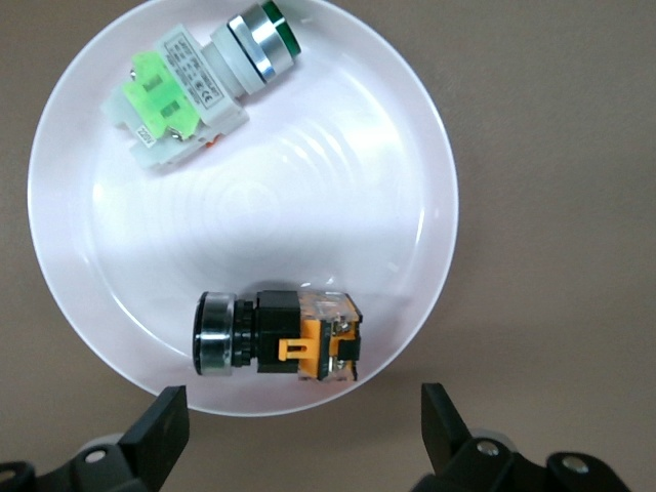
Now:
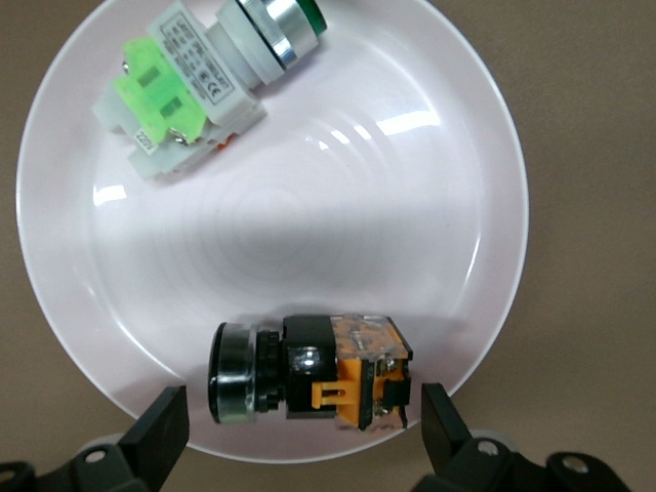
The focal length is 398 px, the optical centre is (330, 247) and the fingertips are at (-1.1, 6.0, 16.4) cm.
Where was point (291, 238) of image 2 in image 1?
[266, 224]
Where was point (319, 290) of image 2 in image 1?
[288, 270]
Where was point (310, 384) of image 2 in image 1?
[278, 340]
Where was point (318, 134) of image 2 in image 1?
[292, 138]
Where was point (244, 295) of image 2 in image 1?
[225, 274]
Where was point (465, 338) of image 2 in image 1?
[408, 311]
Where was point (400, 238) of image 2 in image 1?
[357, 228]
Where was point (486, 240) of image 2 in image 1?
[426, 232]
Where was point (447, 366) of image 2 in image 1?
[393, 334]
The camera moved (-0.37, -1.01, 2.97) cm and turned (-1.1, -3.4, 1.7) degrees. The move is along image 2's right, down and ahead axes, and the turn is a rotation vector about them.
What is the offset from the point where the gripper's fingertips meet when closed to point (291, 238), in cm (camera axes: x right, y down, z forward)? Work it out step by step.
In image 1: (266, 224)
Lens distortion: small
Corrected for the turn = (266, 224) rotated by (1.1, 3.4, -1.7) degrees = (289, 218)
Disparity in y = 218 - 238 = -20 px
Pixels from centre = 218 - 247 = -29 px
Depth = (focal length * move down - pixels from centre * move ahead) / disparity = (398 * (-1.01) - (-29) * 2.97) / (-20) = (-401.98 - (-86.13)) / (-20) = -315.85 / (-20) = 15.8 cm
Right of the camera = (x - centre x) * depth / focal length = (291 - 330) * 15.8 / 398 = -1.5 cm
Down from the camera = (y - centre y) * depth / focal length = (238 - 247) * 15.8 / 398 = -0.4 cm
From the fingertips = (right, down, depth) - fingertips = (-1.5, -0.4, 15.8) - (-1.1, 6.0, 16.4) = (-0.4, -6.4, -0.6) cm
If I closed now, would that point be between the fingertips? no
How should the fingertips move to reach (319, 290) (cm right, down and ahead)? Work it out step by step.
In image 1: (288, 270)
Lens distortion: small
Corrected for the turn = (288, 270) rotated by (1.1, 3.4, -1.7) degrees = (312, 263)
Disparity in y = 263 - 290 = -27 px
Pixels from centre = 263 - 247 = 16 px
Depth = (focal length * move down - pixels from centre * move ahead) / disparity = (398 * (-1.01) - 16 * 2.97) / (-27) = (-401.98 - 47.52) / (-27) = -449.5 / (-27) = 16.6 cm
Right of the camera = (x - centre x) * depth / focal length = (319 - 330) * 16.6 / 398 = -0.5 cm
Down from the camera = (y - centre y) * depth / focal length = (290 - 247) * 16.6 / 398 = 1.8 cm
From the fingertips = (right, down, depth) - fingertips = (-0.5, 1.8, 16.6) - (-1.1, 6.0, 16.4) = (0.6, -4.2, 0.2) cm
If I closed now, would that point be between the fingertips? no
